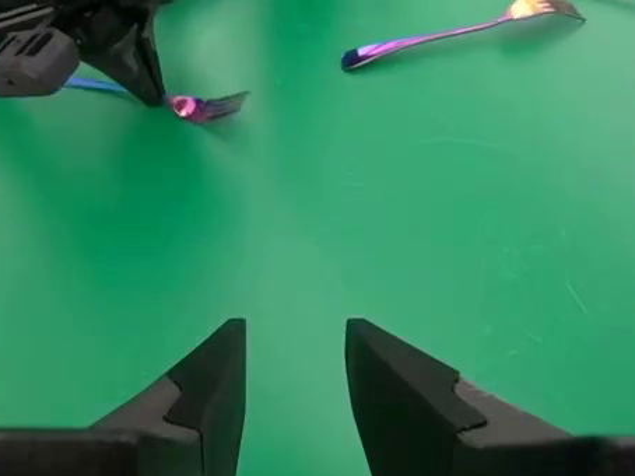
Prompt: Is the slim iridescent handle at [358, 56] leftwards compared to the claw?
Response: no

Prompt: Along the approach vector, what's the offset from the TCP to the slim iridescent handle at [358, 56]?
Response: around 11.4 inches

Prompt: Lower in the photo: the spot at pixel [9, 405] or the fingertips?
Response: the spot at pixel [9, 405]

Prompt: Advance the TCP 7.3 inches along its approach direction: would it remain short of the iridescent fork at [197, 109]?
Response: yes

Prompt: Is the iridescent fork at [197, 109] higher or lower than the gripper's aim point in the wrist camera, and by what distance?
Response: up 1.5 inches

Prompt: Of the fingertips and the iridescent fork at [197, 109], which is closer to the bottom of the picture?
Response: the fingertips

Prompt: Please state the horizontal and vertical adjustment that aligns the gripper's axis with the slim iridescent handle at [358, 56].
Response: right 2.8 inches and up 3.0 inches

